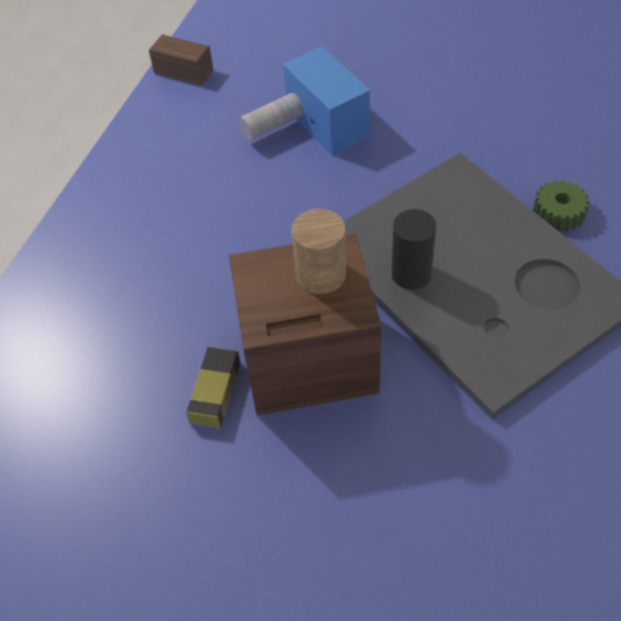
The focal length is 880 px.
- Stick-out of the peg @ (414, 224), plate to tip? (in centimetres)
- Approximately 5.2 cm.
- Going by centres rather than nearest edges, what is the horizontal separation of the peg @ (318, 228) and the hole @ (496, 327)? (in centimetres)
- Approximately 11.6 cm.
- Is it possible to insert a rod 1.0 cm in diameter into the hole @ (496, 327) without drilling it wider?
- Yes.
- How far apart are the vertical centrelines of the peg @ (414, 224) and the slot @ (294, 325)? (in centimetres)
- Approximately 12.0 cm.
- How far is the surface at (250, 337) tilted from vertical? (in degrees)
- Approximately 90°.
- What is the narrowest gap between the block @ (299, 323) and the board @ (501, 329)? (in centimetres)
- Approximately 1.2 cm.
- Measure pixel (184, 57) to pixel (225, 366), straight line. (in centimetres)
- Approximately 31.4 cm.
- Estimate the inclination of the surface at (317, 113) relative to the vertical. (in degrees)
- Approximately 1°.
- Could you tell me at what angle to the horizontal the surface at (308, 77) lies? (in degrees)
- Approximately 0°.
